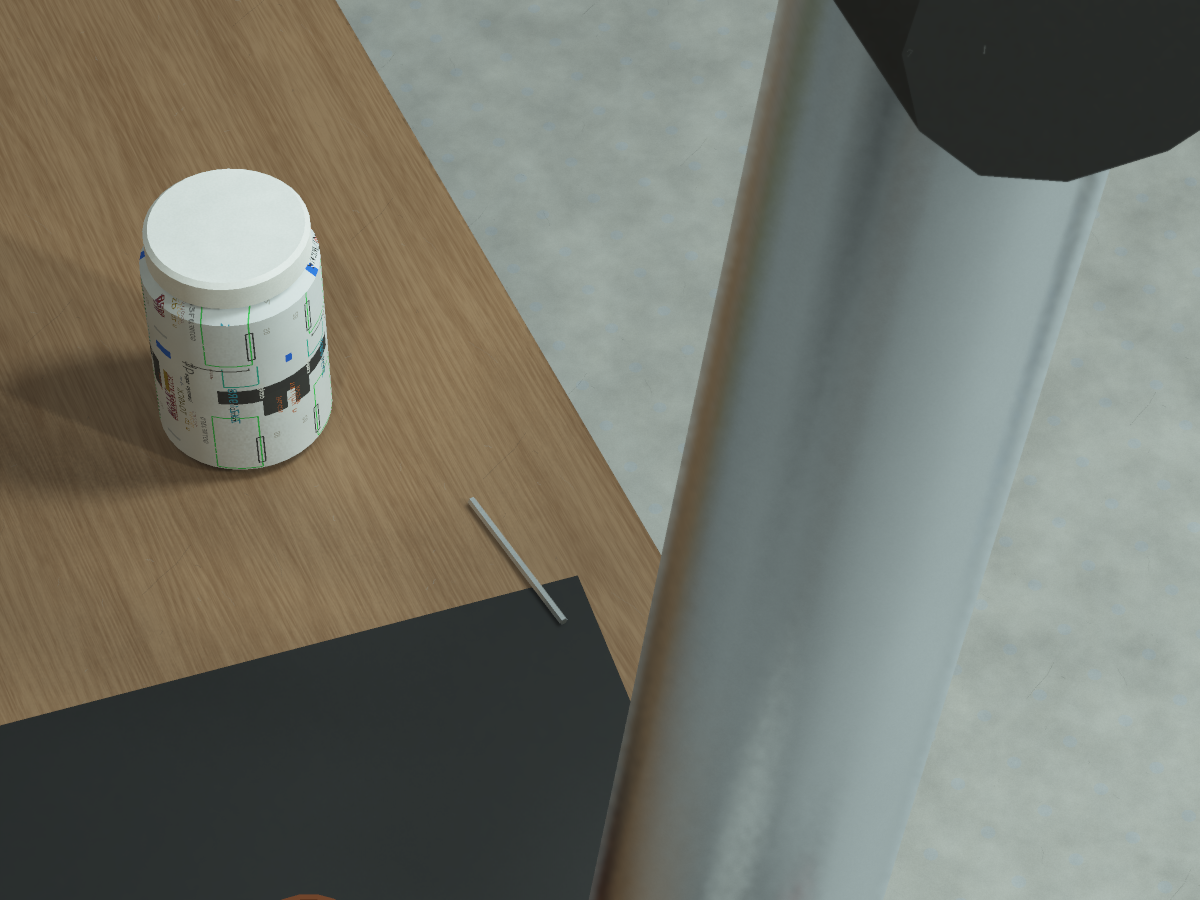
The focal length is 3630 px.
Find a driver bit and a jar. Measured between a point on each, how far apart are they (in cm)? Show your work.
Driver bit: at (517, 561), depth ~ 148.3 cm
Jar: at (236, 319), depth ~ 144.4 cm
Gap across the image ~ 14.8 cm
Depth gap = 148.3 - 144.4 = 3.9 cm
Distance = sqrt(gap across the image**2 + depth gap**2) = sqrt(14.8**2 + 3.9**2) = 15.3 cm
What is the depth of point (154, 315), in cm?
146.2
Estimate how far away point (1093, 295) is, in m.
2.588
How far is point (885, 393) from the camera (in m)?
0.813
